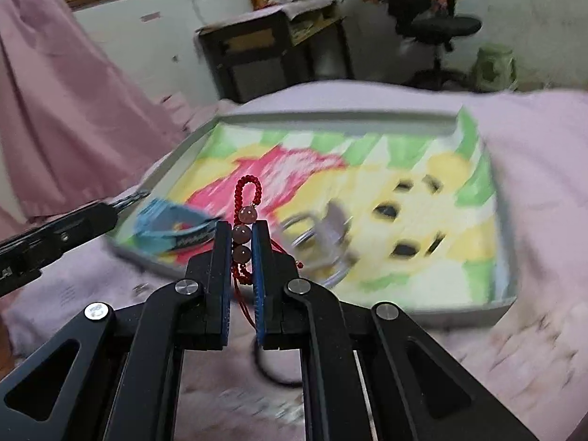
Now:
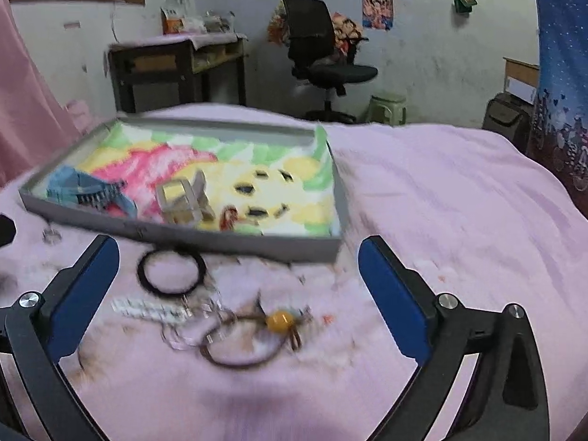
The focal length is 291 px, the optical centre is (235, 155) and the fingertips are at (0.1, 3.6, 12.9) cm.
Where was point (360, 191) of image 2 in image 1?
[519, 199]
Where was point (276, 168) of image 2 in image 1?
[420, 173]
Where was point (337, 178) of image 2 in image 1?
[497, 189]
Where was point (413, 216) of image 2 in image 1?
[579, 236]
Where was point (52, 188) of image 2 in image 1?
[141, 232]
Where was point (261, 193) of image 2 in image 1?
[408, 215]
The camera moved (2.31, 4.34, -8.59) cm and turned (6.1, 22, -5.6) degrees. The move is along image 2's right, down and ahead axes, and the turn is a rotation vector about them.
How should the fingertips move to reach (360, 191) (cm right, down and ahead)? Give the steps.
In image 1: (519, 199)
Lens distortion: too large to triangulate
Depth ≈ 33.5 cm
Right of the camera ≈ 15.4 cm
Down from the camera ≈ 4.4 cm
From the fingertips = (right, down, depth) - fingertips = (15.4, 4.4, 33.5) - (0.1, 3.6, 12.9) = (15.3, 0.8, 20.6) cm
Between the fingers? no
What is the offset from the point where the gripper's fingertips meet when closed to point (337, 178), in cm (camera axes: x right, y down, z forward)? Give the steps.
In image 1: (497, 189)
Lens distortion: too large to triangulate
Depth ≈ 31.3 cm
Right of the camera ≈ 11.5 cm
Down from the camera ≈ 2.6 cm
From the fingertips = (right, down, depth) - fingertips = (11.5, 2.6, 31.3) - (0.1, 3.6, 12.9) = (11.4, -1.0, 18.4) cm
Between the fingers? no
